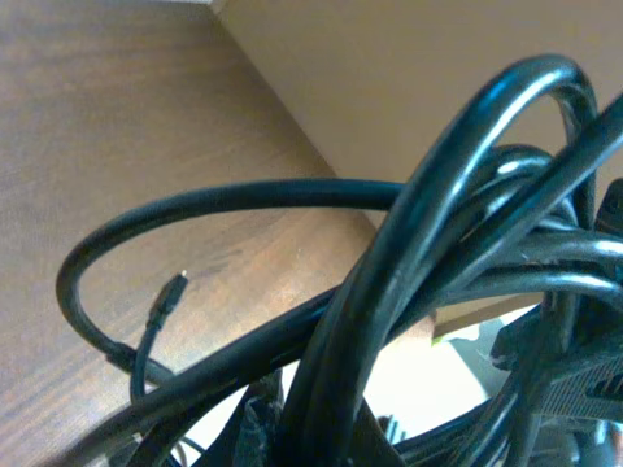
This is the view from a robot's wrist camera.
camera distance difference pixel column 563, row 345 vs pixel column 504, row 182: 3.2 centimetres
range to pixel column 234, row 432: 6.2 centimetres
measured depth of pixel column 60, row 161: 43.9 centimetres
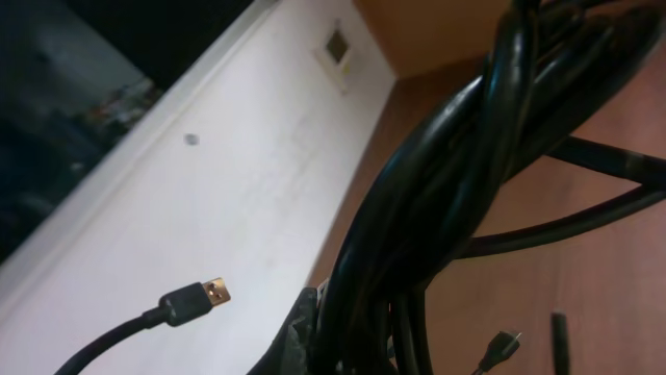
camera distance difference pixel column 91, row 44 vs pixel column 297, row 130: 132.6 centimetres
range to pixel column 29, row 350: 35.2 centimetres
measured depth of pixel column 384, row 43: 91.6 centimetres
